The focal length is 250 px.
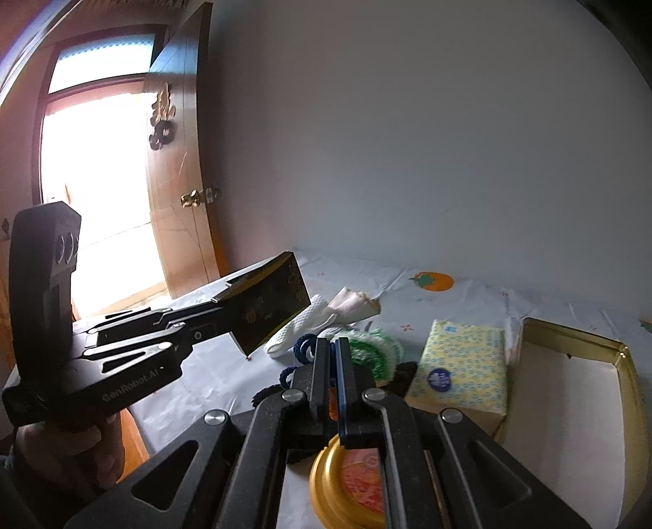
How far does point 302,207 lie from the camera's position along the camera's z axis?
0.71 metres

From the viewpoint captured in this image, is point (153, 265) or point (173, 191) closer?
point (173, 191)

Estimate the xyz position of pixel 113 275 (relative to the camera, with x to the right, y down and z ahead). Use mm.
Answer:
(-2493, -50, 2093)

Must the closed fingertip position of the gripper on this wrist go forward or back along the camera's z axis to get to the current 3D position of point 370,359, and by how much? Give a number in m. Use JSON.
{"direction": "forward", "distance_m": 0.073}

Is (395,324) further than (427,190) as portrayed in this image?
No

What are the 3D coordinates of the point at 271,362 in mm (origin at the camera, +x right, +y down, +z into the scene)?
(-76, 110, 311)

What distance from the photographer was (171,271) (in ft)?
4.18

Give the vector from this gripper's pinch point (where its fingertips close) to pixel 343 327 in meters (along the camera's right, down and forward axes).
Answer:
(0.016, 0.023, 0.176)

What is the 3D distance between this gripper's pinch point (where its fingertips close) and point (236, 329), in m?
0.08

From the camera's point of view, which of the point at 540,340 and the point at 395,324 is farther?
the point at 395,324

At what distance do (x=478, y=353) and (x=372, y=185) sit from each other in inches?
17.87

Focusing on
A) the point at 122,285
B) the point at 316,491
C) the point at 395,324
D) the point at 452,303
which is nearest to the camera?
the point at 316,491

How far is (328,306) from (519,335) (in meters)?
0.25

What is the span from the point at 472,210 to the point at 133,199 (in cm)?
307.9

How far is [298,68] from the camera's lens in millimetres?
519

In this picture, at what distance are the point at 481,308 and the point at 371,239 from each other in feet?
1.05

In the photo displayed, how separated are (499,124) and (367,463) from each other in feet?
1.79

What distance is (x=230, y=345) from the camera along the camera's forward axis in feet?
1.14

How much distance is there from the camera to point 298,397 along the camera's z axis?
7.5 centimetres

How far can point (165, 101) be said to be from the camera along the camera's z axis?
74.5cm

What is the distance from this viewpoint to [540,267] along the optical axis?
0.37 m

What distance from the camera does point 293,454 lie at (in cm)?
17.2

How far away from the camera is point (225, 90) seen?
2.335ft

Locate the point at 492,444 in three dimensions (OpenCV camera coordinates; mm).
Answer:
(47, 48, 49)

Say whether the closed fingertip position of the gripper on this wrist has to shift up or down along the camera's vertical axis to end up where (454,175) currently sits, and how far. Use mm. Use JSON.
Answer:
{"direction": "up", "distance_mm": 246}

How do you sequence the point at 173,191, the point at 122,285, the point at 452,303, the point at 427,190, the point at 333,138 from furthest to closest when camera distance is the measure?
the point at 122,285 → the point at 173,191 → the point at 333,138 → the point at 427,190 → the point at 452,303

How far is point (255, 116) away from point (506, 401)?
0.92 meters
